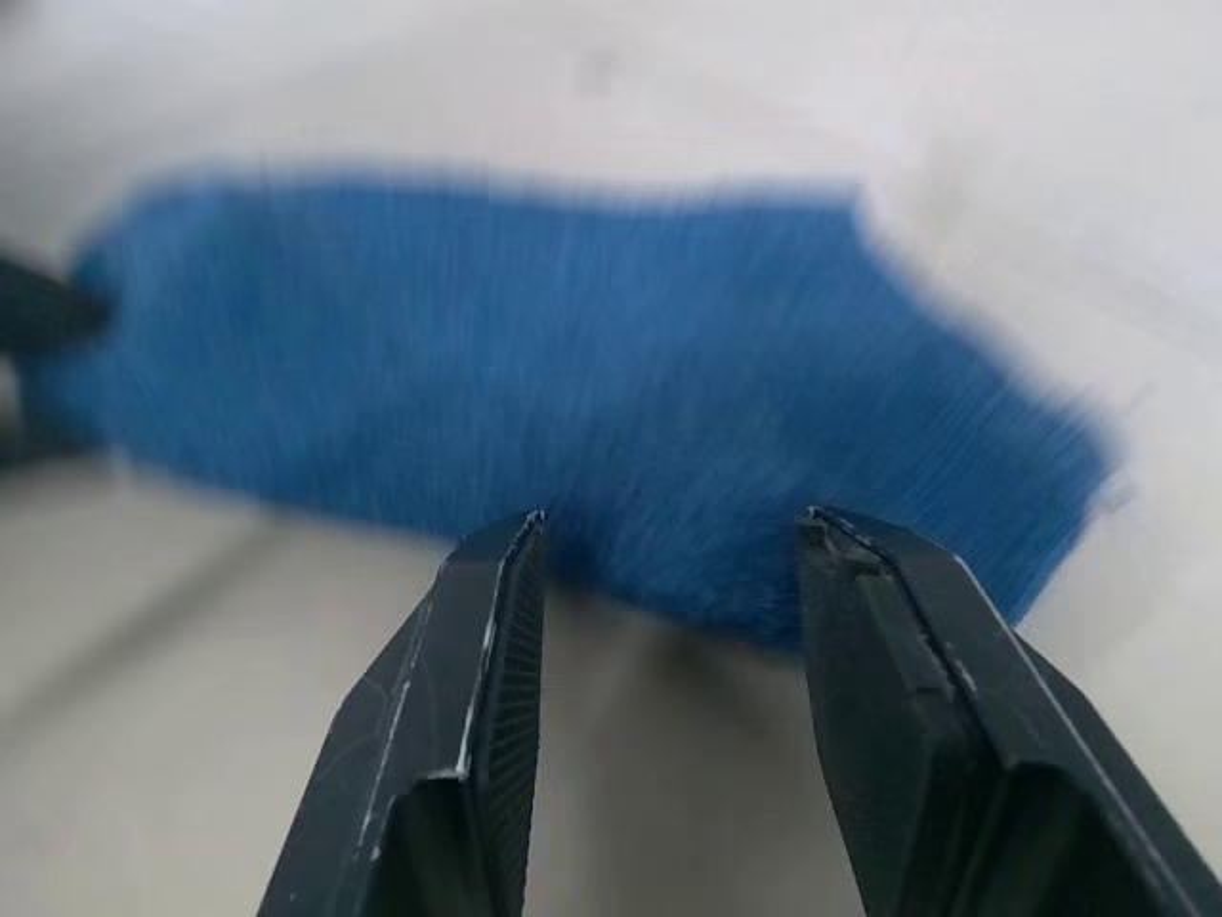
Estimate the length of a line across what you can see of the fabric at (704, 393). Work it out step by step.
Real size: about 15.0 cm
Opposite edges: (114, 223), (1086, 504)
Size in pixels = sqrt((1086 - 114)^2 + (504 - 223)^2) = 1012 px
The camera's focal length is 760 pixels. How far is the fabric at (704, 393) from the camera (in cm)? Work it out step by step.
Distance = focal length * real size / size in pixels = 760 * 15.0 / 1012 = 11.3 cm
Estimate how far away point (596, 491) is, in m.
0.101
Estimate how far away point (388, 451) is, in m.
0.109
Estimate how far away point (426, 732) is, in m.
0.060
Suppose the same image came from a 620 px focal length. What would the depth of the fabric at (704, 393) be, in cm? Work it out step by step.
Distance = focal length * real size / size in pixels = 620 * 15.0 / 1012 = 9.2 cm
